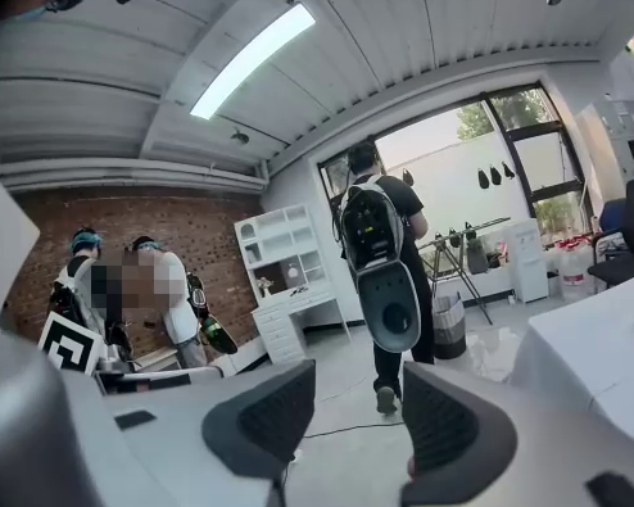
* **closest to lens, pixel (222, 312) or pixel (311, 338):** pixel (222, 312)
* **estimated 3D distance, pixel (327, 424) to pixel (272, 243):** 2.22 metres
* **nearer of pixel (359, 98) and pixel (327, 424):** pixel (327, 424)
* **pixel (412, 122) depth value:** 2.24 metres
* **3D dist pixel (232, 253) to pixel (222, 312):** 0.83 metres
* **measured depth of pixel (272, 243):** 2.72 metres
